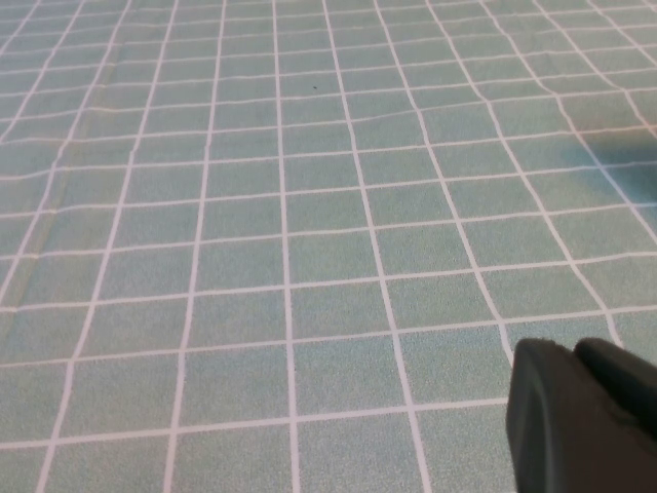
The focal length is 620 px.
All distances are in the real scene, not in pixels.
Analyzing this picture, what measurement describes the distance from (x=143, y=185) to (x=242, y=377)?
0.17 m

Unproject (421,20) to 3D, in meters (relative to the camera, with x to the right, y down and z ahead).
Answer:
(0.084, -0.205, 0.545)

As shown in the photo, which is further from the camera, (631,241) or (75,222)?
(75,222)

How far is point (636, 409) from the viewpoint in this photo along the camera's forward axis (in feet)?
0.28

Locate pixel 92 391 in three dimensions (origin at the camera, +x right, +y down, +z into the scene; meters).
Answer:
(-0.098, 0.058, 0.264)

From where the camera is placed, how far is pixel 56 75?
0.50 m

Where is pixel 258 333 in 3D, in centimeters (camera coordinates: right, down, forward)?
(-3.1, 3.6, 28.4)

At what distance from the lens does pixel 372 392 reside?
25.6 cm

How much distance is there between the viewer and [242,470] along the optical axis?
0.765 feet

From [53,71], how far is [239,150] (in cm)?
20.8

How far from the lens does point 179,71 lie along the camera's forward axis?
493mm

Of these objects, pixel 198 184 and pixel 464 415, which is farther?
pixel 198 184

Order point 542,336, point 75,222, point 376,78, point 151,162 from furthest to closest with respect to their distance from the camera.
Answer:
point 376,78 → point 151,162 → point 75,222 → point 542,336

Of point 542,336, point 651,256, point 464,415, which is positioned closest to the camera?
point 464,415

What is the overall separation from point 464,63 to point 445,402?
1.023ft

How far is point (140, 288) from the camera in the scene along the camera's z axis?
1.018 feet

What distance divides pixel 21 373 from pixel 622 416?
0.26 m

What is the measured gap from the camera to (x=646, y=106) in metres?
0.41

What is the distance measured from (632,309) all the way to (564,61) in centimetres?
25.7

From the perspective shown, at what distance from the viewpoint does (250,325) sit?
0.29 m

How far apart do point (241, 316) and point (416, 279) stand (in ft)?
0.28

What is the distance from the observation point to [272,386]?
261 mm

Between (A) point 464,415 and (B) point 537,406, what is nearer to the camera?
(B) point 537,406
